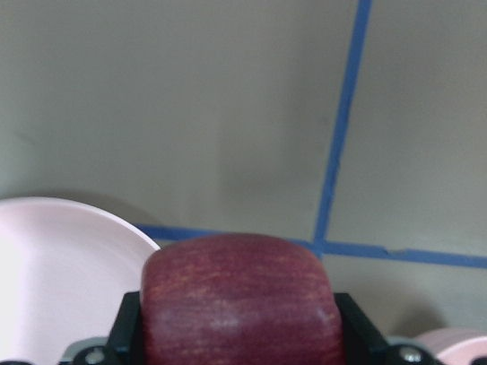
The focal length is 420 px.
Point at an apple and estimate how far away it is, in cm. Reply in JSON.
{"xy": [242, 322], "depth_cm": 12.5}
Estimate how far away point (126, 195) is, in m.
0.28
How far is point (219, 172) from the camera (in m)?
0.29
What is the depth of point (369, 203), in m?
0.30
